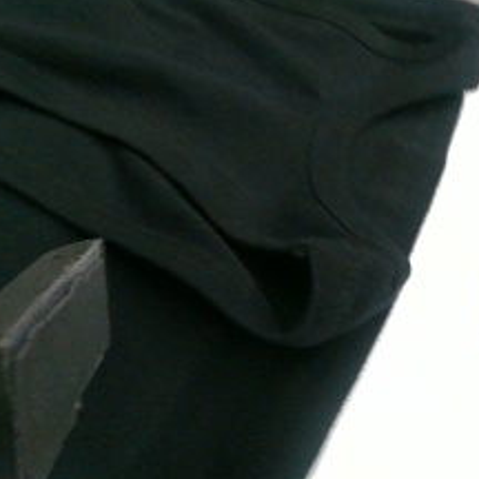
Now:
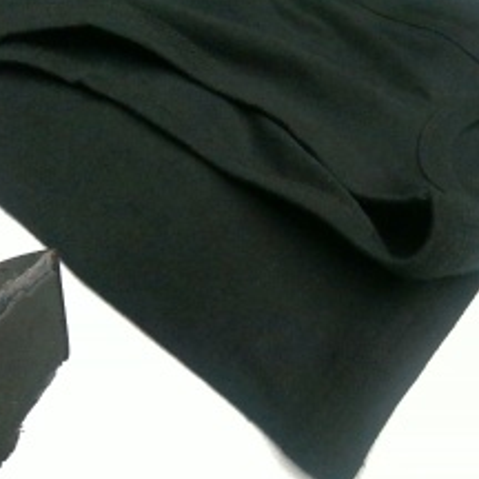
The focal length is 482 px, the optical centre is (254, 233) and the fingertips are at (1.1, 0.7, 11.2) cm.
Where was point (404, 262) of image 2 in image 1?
[287, 337]
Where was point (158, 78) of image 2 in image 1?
out of view
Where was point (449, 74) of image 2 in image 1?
[338, 66]
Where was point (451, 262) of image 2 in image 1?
[340, 323]
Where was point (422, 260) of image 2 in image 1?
[306, 330]
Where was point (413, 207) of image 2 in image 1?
[294, 261]
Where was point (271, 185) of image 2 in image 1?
[135, 243]
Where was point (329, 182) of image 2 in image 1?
[201, 231]
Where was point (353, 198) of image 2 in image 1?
[230, 247]
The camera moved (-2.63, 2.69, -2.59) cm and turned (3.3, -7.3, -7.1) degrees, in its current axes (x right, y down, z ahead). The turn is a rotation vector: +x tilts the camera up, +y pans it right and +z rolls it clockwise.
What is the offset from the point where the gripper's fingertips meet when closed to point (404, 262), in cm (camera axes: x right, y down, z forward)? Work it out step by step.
In image 1: (287, 337)
Lens distortion: small
With the camera's turn undone = (287, 337) rotated by (-3.3, 7.3, 7.1) degrees = (335, 376)
Parallax in y = 376 − 262 = 114 px
Pixels from centre = 376 − 233 = 143 px
Depth = (focal length × move down − pixels from centre × move ahead) / parallax = (482 × 2.69 − 143 × (-2.59)) / 114 = (1296.58 − (-370.37)) / 114 = 1666.95 / 114 = 14.6 cm
Right of the camera = (x − centre x) × depth / focal length = (404 − 254) × 14.6 / 482 = 4.5 cm
Down from the camera = (y − centre y) × depth / focal length = (262 − 233) × 14.6 / 482 = 0.9 cm
Offset = (right, down, depth) − fingertips = (4.5, 0.9, 14.6) − (1.1, 0.7, 11.2) = (3.4, 0.2, 3.4) cm
Between the fingers? no
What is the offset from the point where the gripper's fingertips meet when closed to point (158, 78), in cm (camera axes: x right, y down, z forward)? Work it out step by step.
In image 1: out of view, so can't triangulate
Depth ≈ 22.7 cm
Right of the camera = (x − centre x) × depth / focal length = (158 − 254) × 22.7 / 482 = -4.5 cm
Down from the camera = (y − centre y) × depth / focal length = (78 − 233) × 22.7 / 482 = -7.3 cm
Offset = (right, down, depth) − fingertips = (-4.5, -7.3, 22.7) − (1.1, 0.7, 11.2) = (-5.6, -8.0, 11.5) cm
Between the fingers? no
